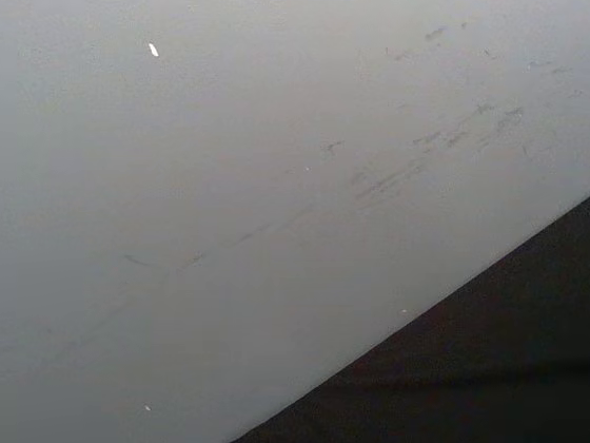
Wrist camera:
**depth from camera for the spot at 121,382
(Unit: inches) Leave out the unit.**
16.3

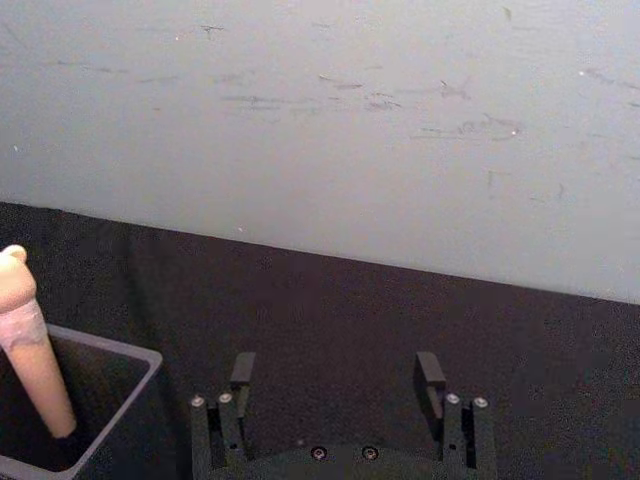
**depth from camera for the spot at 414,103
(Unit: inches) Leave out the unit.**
13.7

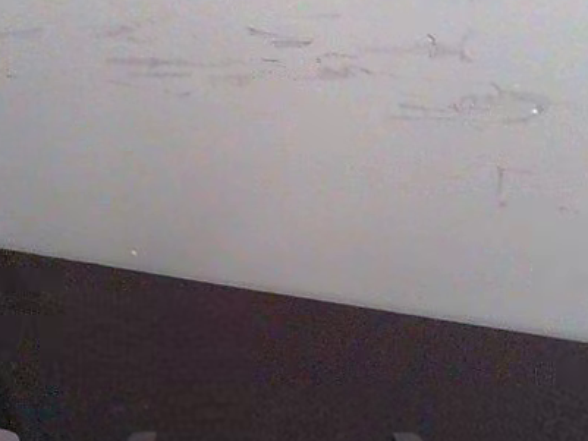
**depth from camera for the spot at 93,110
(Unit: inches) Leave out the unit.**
15.8

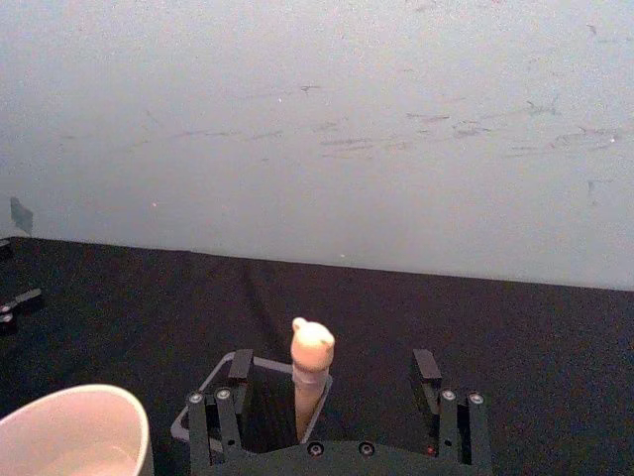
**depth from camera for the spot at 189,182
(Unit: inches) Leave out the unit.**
21.0

